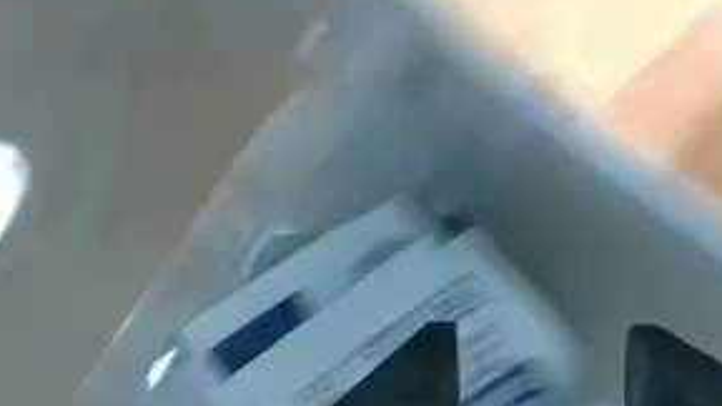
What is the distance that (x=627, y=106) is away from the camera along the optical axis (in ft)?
0.455

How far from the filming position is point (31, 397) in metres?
0.162

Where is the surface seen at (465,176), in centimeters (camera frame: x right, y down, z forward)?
(1.9, -0.5, 14.3)

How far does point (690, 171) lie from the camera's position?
137mm

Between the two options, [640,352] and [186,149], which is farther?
[186,149]

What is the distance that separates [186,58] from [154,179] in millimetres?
23

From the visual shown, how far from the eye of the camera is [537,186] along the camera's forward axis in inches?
5.56

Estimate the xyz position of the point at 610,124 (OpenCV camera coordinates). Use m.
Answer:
(0.044, -0.014, 0.139)

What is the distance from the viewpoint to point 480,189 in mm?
143

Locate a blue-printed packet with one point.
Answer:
[337,352]

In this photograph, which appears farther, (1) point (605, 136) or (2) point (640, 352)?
(1) point (605, 136)

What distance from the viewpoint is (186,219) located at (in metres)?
0.155

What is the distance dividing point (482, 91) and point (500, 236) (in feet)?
0.085

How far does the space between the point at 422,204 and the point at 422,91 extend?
0.79 inches

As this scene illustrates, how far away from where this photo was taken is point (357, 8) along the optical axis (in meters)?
0.148

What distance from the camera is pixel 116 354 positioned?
15.9 centimetres
